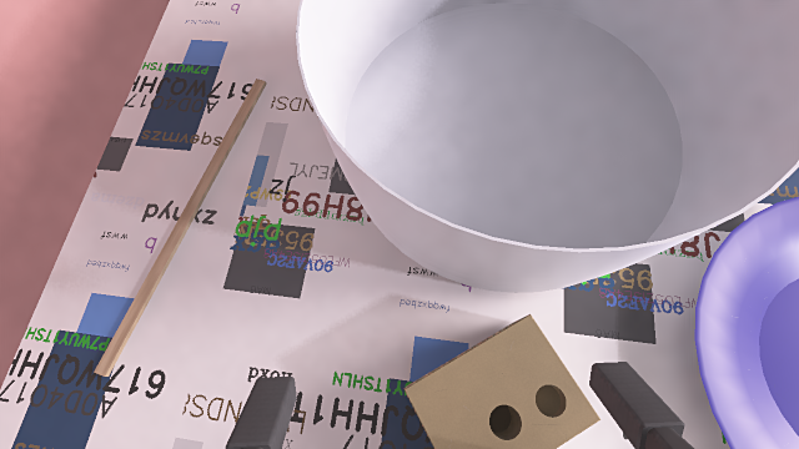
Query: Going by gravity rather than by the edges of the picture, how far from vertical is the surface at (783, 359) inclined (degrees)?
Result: About 90°
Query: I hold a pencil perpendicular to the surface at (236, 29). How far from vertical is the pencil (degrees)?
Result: About 0°
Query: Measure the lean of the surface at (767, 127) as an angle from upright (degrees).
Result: About 1°
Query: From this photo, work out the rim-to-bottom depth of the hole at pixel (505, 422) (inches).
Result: About 1.0 inches
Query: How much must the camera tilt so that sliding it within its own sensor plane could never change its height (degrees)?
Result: About 20°
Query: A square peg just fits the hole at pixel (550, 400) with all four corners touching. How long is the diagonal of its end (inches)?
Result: About 0.6 inches
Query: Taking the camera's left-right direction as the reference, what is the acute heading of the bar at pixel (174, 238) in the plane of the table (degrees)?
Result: About 71°
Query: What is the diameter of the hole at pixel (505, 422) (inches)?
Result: About 0.6 inches
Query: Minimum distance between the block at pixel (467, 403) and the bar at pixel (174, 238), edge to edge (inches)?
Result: About 7.1 inches
